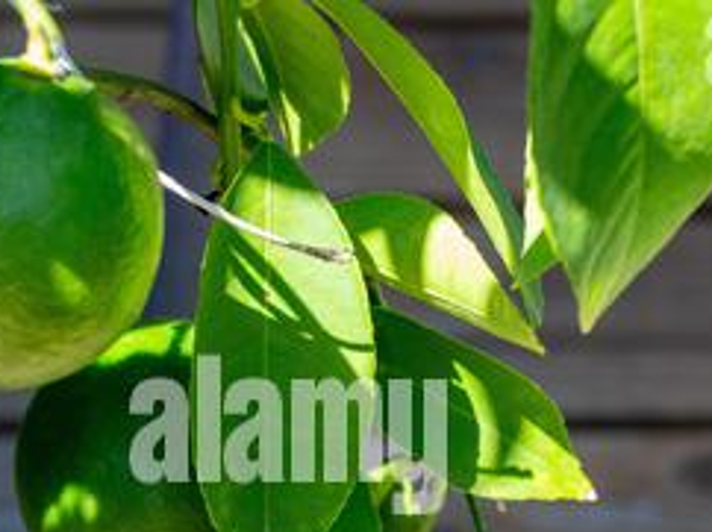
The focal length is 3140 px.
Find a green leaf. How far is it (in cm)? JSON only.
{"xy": [275, 362], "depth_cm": 55.4}
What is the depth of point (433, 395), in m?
0.600
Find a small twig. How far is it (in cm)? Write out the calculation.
Pixel: (251, 227)
Edge pixels: (160, 183), (345, 263)
Apparent size = sqrt((345 - 160)^2 + (263 - 183)^2) = 202 px
Physical size: about 3.6 cm
Distance from the camera = focal length * physical size / apparent size = 3140 * 3.6 / 202 = 56.0 cm
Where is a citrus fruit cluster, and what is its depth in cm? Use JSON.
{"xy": [57, 318], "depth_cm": 56.2}
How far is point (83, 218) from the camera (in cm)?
55.8
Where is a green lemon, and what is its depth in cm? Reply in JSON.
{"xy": [7, 224], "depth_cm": 55.8}
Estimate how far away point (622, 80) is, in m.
0.472
